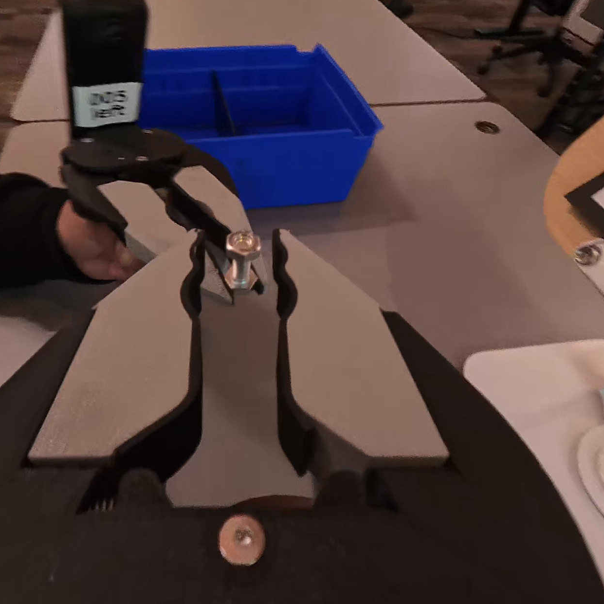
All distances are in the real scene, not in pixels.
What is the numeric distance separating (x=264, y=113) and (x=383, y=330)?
535 mm

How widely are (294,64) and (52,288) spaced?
417 mm

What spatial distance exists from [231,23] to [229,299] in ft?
2.816

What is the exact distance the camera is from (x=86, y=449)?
6.1 centimetres

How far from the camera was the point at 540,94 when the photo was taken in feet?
8.085

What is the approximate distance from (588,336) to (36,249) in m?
0.499

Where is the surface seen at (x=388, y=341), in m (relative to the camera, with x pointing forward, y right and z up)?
(0.091, 0.017, -0.008)

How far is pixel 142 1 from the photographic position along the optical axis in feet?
0.600

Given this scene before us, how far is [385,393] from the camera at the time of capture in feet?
0.261

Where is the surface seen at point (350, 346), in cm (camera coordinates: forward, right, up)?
(8.9, 0.9, -0.9)

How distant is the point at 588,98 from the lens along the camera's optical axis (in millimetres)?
2476

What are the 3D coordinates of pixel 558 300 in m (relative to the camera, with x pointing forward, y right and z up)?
(0.434, 0.243, 0.006)

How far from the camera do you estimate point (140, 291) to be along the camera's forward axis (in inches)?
3.72

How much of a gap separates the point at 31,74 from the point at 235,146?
1.623 ft

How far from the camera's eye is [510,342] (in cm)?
39.3

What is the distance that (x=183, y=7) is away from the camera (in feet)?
2.618

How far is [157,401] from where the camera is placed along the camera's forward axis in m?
0.070
